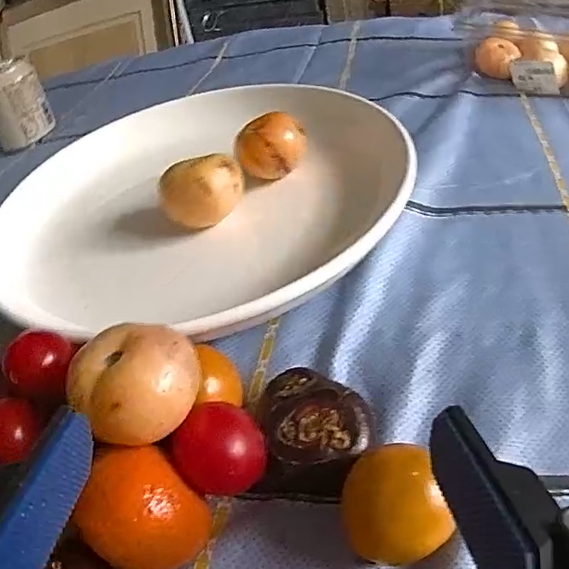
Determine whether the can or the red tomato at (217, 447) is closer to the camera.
the red tomato
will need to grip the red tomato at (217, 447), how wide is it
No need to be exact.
roughly 29 mm
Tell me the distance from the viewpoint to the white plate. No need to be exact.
roughly 304 mm
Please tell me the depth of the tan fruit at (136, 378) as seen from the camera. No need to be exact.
roughly 148 mm
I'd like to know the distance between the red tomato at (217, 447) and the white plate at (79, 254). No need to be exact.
roughly 190 mm
